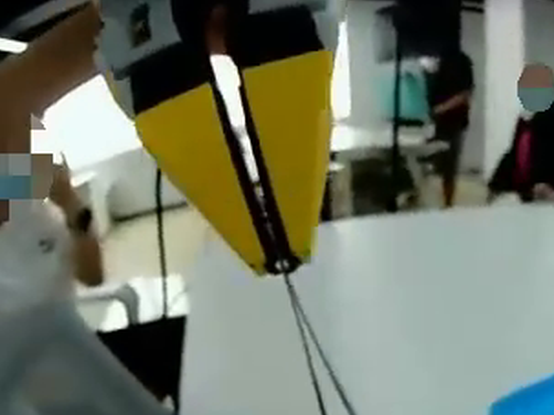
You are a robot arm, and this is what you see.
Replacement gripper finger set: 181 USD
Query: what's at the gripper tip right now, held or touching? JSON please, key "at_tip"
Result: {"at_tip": "thin dark cord-like strands hanging down from the tip"}
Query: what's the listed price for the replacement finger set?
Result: The replacement gripper finger set is listed at 181 USD.
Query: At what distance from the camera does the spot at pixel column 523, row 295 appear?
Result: 425 millimeters.
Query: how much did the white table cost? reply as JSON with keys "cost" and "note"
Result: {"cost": null, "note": "can't tell the price from a photo"}
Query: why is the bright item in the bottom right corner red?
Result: It's not red, the item in the bottom right corner is blue.
